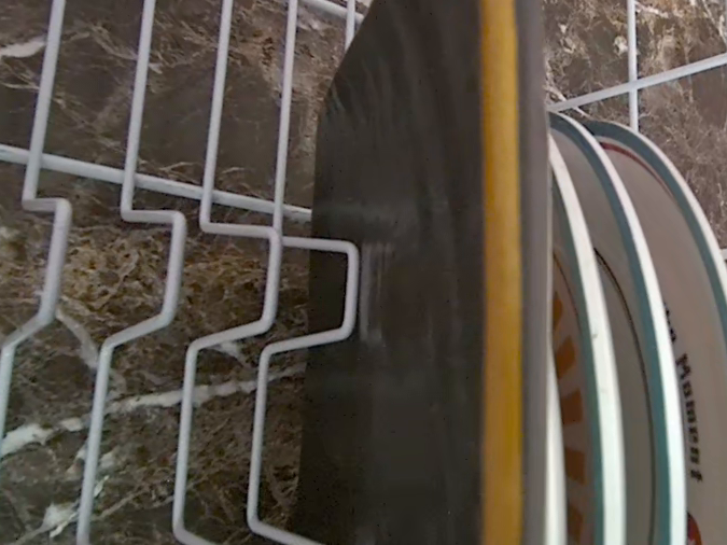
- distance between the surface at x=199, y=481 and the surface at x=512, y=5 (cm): 24.0
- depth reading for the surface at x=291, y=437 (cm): 29.5
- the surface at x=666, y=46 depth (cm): 47.0
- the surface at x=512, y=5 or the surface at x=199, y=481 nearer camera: surface at x=512, y=5
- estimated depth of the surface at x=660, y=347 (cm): 13.8
